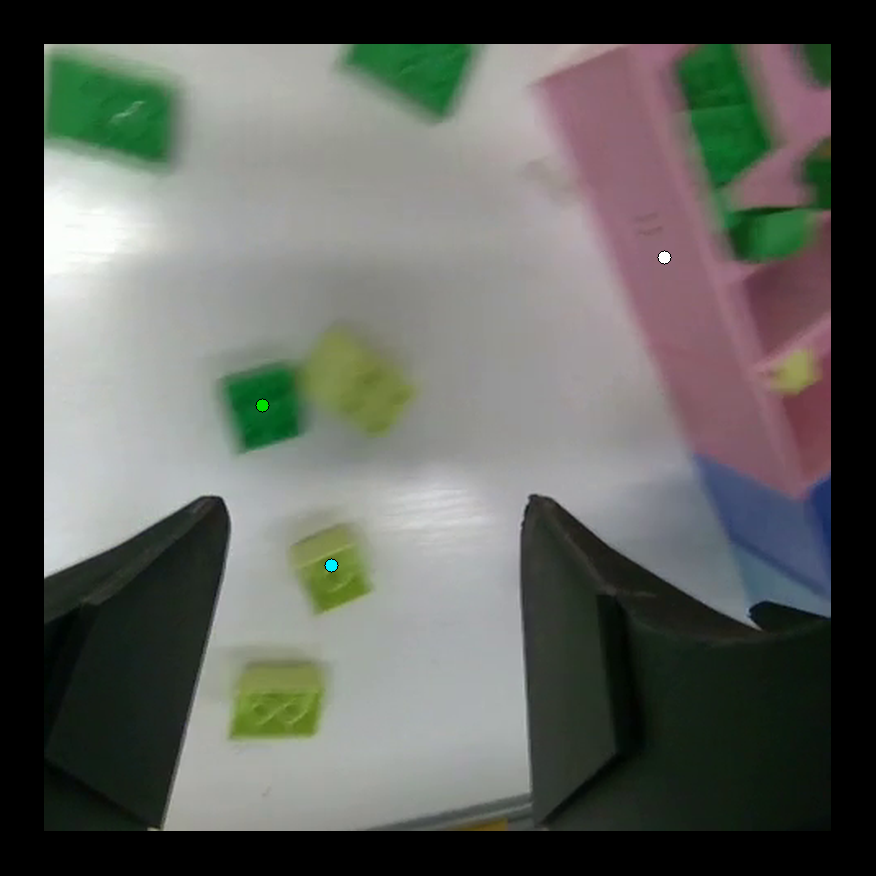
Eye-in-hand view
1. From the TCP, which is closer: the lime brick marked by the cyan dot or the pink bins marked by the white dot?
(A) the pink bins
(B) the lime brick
B
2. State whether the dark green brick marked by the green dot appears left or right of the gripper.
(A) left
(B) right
A
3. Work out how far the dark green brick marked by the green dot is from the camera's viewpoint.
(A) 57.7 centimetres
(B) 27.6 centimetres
B
